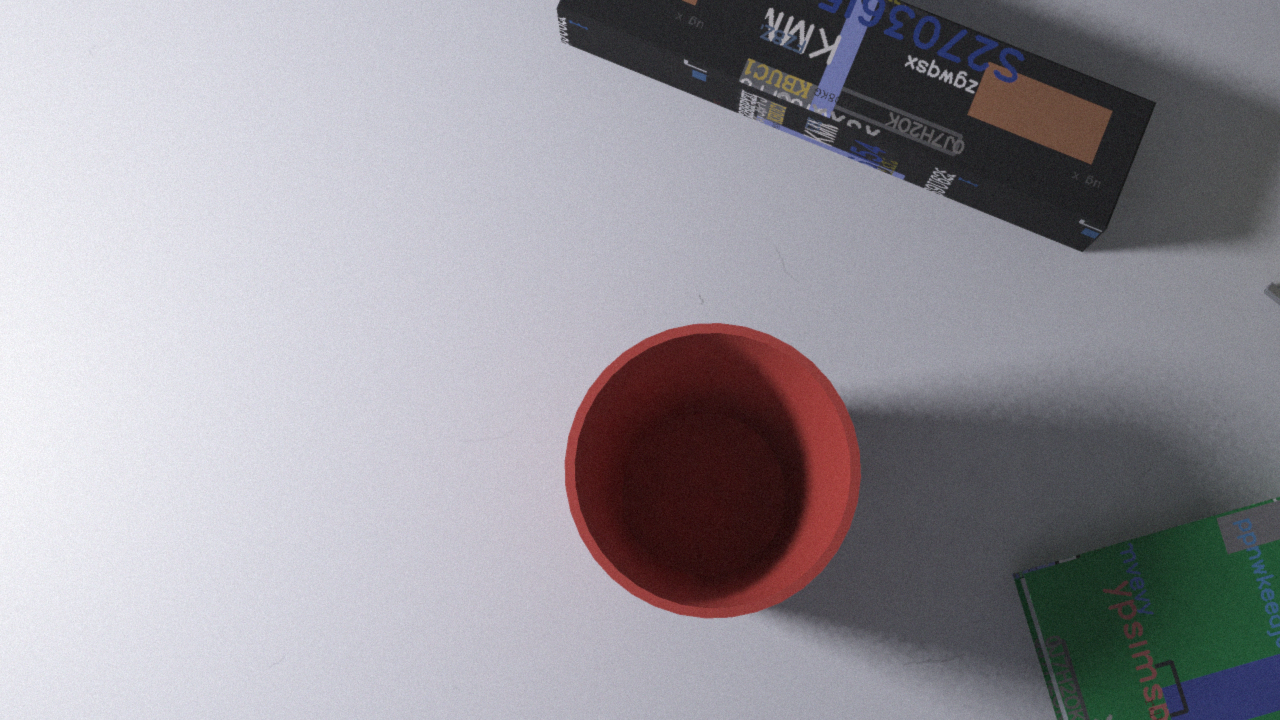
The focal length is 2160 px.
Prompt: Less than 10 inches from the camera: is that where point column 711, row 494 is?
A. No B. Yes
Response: A

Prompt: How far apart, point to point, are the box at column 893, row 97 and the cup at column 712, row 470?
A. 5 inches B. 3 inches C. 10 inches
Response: A

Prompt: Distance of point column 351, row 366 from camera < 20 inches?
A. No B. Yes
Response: A

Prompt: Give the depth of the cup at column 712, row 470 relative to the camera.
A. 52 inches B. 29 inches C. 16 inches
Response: B

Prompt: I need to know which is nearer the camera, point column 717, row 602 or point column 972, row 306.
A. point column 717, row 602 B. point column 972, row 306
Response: A

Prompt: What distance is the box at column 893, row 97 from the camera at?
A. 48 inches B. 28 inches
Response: B

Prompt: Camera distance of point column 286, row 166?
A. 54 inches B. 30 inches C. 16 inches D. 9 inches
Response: B

